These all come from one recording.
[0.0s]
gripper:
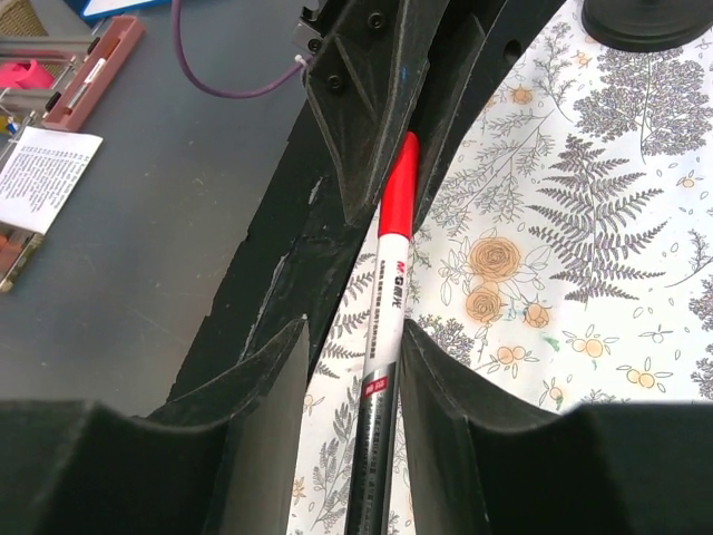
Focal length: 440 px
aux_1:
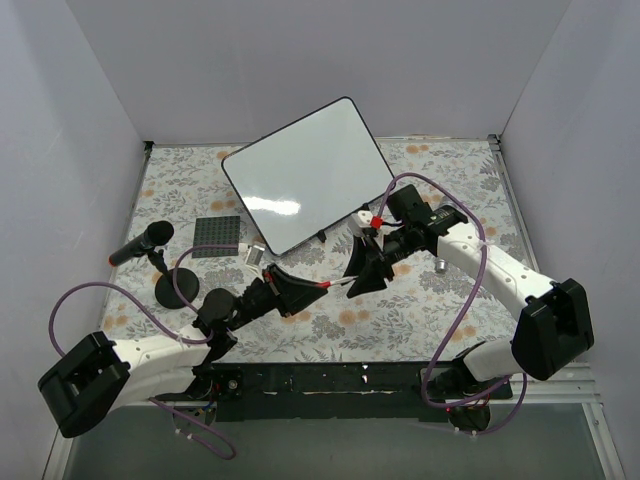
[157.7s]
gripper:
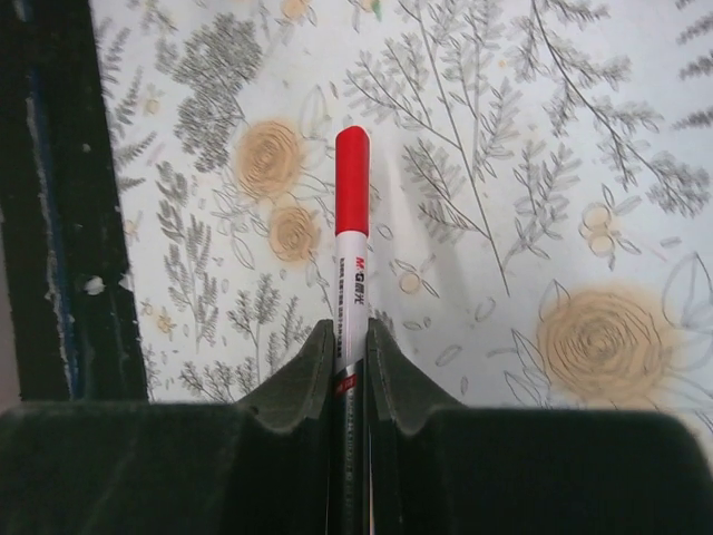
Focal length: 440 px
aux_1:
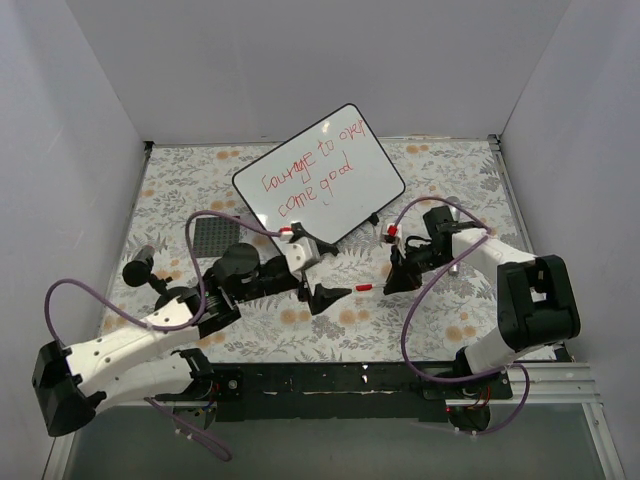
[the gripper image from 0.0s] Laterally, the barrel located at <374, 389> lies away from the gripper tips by 6 millimeters to the right.
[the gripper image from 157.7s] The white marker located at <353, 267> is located 27 millimeters from the end effector's fingertips.
